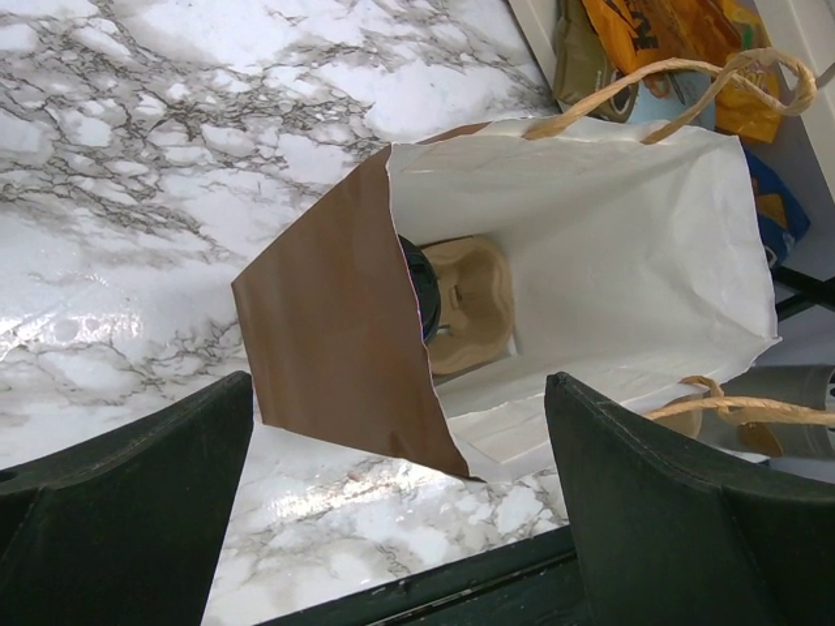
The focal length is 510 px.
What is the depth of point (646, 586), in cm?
8.5
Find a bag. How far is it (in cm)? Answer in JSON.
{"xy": [628, 238], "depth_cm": 33.1}
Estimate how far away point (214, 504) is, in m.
0.120
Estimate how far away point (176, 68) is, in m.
0.386
